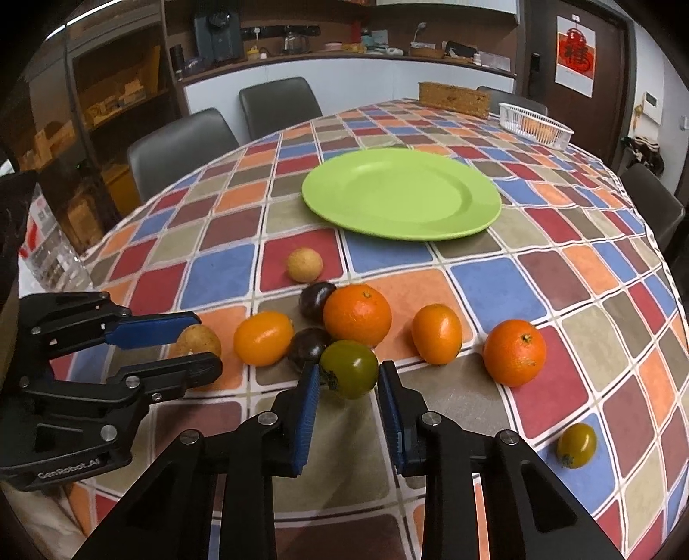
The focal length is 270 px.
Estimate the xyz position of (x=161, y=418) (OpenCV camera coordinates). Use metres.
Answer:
(-0.125, 0.081, 0.131)

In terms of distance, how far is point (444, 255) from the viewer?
0.703ft

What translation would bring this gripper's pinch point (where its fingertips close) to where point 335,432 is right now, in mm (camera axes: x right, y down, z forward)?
(-8, 36, 0)

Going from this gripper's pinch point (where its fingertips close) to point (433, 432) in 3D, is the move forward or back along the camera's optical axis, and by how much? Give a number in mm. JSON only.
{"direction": "back", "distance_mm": 60}

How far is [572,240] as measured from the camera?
0.23 metres

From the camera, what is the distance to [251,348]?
14.2 centimetres

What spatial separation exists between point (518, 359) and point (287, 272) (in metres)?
0.18

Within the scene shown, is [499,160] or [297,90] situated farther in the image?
[297,90]

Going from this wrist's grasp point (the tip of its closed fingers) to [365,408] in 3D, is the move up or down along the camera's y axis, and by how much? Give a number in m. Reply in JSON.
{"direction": "down", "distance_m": 0.025}

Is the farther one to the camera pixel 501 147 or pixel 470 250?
pixel 501 147

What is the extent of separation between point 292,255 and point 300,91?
1.17 m

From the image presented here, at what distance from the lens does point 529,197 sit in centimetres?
28.7

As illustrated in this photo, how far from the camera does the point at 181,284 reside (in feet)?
0.70

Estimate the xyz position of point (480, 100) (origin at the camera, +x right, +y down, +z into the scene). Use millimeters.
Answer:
(440, -653, 622)

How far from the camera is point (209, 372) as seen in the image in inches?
4.50

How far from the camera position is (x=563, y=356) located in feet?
0.47

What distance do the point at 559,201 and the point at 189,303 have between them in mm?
484

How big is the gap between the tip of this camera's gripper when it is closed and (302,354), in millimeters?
30

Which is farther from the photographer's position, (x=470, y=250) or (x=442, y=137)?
(x=442, y=137)

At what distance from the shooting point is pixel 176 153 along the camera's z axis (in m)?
0.63

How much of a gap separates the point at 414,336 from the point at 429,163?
0.27 metres

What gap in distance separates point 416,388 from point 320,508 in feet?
0.28

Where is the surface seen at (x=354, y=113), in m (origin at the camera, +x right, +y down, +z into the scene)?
(0.016, -0.543, 0.651)

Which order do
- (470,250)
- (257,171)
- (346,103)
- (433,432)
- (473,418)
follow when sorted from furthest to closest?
(346,103) > (257,171) > (470,250) > (473,418) > (433,432)

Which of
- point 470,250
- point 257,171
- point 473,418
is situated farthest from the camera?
point 257,171

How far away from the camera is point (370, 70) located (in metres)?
1.27

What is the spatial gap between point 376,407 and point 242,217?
246 millimetres
